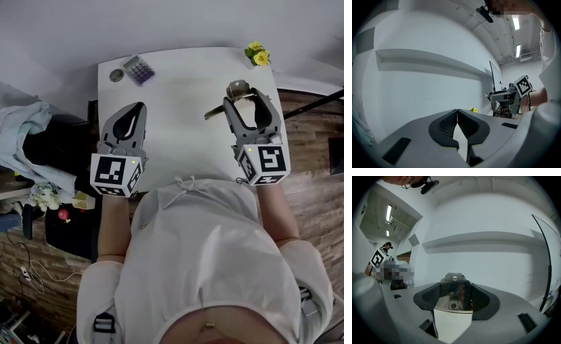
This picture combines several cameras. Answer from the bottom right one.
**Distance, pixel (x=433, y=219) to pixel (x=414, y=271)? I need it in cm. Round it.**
112

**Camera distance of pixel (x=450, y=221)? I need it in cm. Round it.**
60

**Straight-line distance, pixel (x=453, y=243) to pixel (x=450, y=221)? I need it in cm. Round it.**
32

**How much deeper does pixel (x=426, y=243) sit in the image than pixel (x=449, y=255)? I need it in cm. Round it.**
11

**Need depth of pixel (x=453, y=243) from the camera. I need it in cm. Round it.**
70

